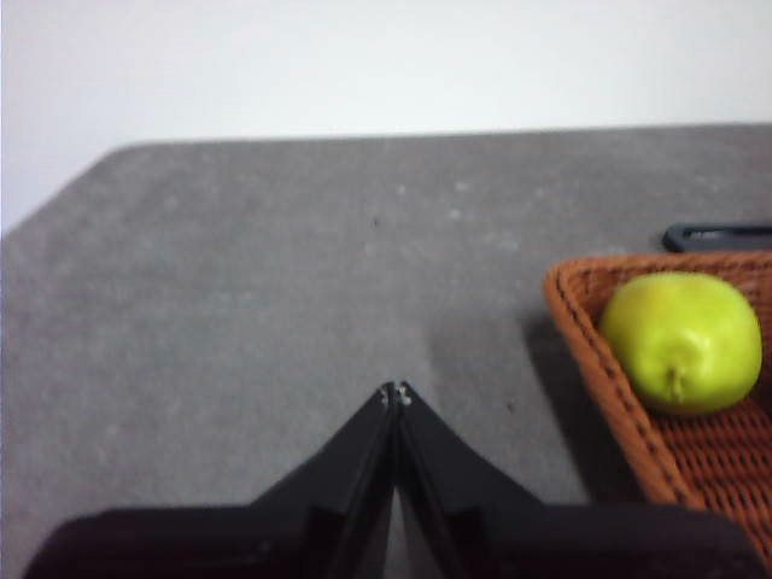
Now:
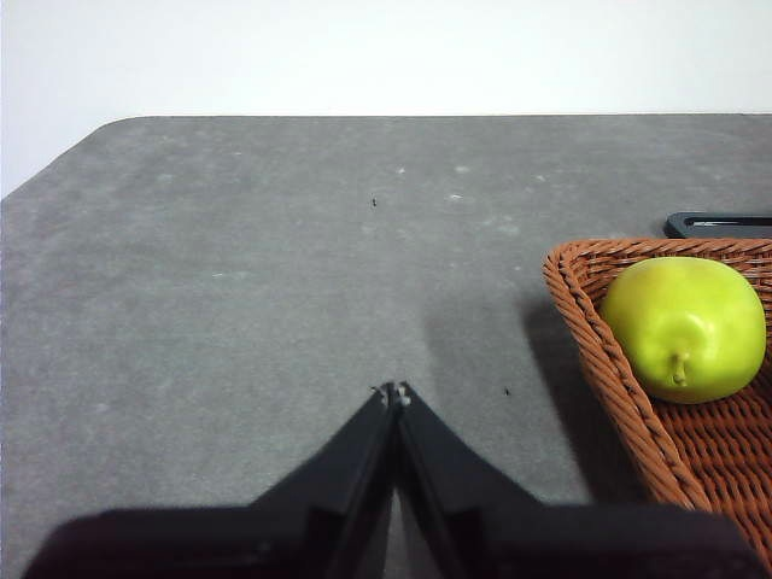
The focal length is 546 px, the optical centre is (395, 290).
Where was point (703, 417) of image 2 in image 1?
[702, 429]
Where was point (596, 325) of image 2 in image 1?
[594, 342]
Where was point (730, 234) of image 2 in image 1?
[728, 246]
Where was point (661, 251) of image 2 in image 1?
[658, 266]
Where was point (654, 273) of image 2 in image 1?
[650, 290]
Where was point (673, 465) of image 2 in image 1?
[671, 478]
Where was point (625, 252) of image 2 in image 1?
[622, 268]
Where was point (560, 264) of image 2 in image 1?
[558, 282]
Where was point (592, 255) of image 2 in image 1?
[590, 271]
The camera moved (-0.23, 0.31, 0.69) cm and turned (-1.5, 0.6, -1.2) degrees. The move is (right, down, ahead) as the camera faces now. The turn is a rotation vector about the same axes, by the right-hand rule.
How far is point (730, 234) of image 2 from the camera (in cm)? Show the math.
Same point in image 1: (728, 246)
Lens distortion: small
With the camera's turn undone = (728, 246) rotated by (1.5, -0.6, 1.2) degrees = (722, 239)
Parallax in x = 722 - 730 = -8 px, too small to triangulate
Depth: about 45.3 cm
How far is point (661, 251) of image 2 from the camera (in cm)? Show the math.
Same point in image 1: (658, 266)
Lens distortion: small
With the camera's turn undone = (658, 266) rotated by (1.5, -0.6, 1.2) degrees = (652, 257)
Parallax in x = 652 - 661 = -9 px, too small to triangulate
Depth: about 31.1 cm
